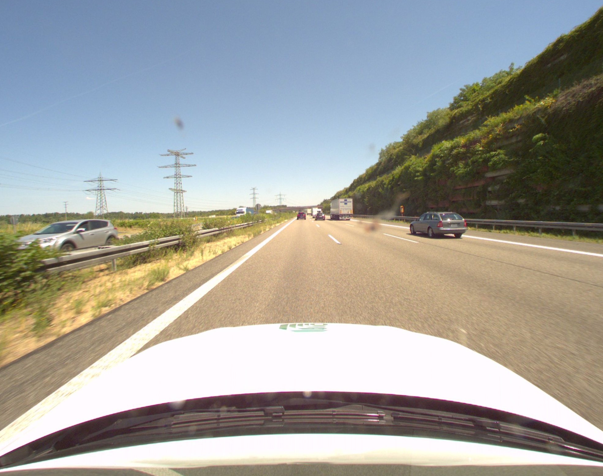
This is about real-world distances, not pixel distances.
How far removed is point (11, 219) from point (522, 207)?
39.1 m

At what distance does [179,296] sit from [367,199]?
68037 mm

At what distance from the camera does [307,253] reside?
36.8 ft

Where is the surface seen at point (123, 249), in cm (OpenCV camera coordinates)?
(-473, 29, 793)

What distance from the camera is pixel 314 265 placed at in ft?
28.5

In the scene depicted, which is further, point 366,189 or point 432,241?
point 366,189

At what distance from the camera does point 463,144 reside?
30593 mm

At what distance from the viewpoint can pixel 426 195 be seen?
125ft

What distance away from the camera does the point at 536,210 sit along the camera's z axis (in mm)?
20123

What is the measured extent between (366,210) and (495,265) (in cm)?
6792

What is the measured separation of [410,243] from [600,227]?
793cm

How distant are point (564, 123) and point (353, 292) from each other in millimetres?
21684

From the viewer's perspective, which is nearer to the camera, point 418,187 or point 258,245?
point 258,245

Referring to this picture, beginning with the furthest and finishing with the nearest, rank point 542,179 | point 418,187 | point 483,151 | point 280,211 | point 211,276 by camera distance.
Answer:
point 280,211, point 418,187, point 483,151, point 542,179, point 211,276

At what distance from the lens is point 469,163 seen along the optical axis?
2906cm

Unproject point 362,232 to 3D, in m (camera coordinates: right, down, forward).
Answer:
(4.50, -0.49, 22.33)

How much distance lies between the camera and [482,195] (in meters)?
26.3

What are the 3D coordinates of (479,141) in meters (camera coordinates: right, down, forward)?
(16.88, -9.11, 27.71)

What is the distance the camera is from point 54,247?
5782 mm

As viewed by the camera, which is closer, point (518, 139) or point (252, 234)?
point (252, 234)

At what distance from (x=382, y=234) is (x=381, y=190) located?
42.8m

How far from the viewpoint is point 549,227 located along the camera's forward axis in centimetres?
1795

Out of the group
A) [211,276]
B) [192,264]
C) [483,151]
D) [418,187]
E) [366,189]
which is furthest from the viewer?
[366,189]
